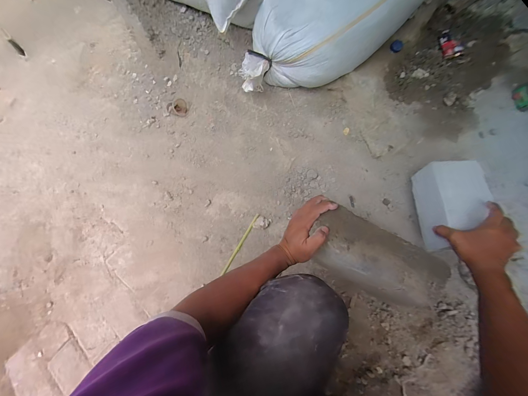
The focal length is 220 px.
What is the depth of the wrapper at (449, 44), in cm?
71.2
